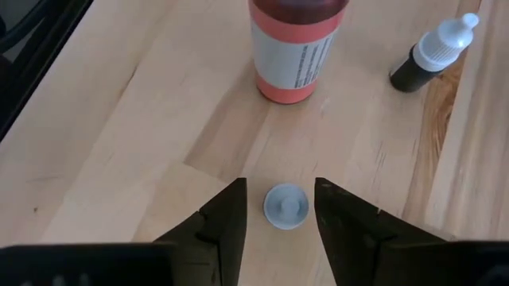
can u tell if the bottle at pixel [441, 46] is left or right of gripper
Right.
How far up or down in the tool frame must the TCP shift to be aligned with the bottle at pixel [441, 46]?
Up 0.056 meters.
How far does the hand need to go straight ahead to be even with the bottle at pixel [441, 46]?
0.020 meters.
